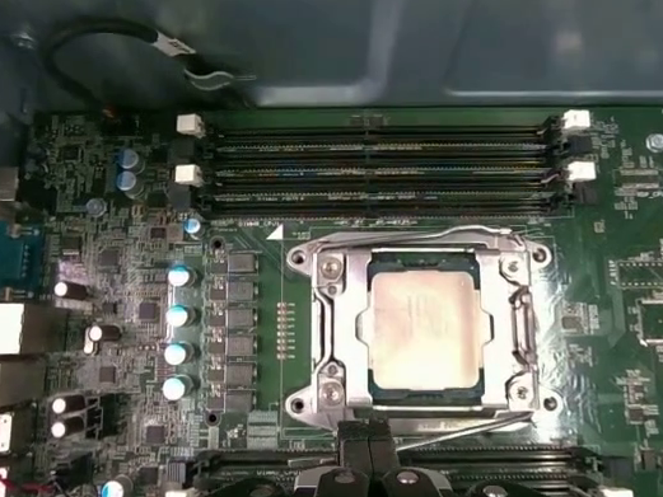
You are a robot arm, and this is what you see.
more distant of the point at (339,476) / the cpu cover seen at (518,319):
The cpu cover seen at (518,319).
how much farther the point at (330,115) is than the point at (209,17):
5.2cm.
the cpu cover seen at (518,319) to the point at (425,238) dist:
4.6cm.
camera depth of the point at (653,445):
18.5cm.
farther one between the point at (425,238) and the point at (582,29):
The point at (425,238).
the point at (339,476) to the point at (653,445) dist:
14.0cm.
